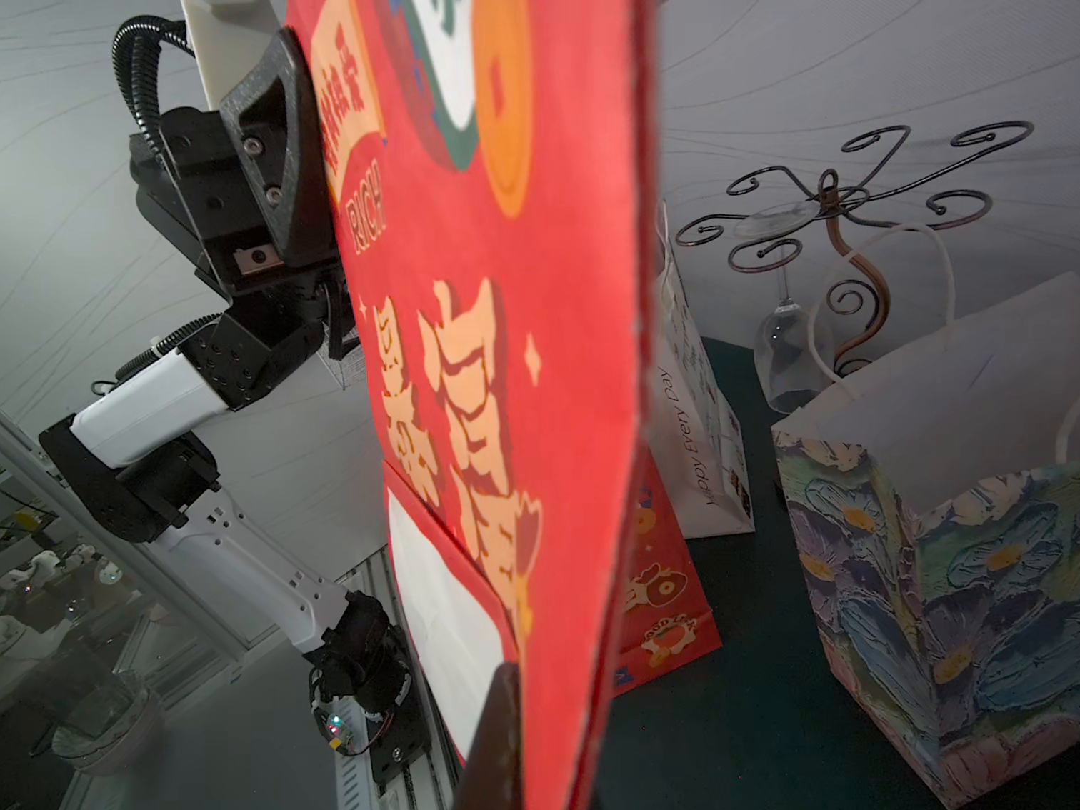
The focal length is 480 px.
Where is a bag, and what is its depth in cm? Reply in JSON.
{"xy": [990, 519], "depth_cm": 23.3}
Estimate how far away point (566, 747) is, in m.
0.064
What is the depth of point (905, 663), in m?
0.301
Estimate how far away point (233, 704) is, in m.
0.731
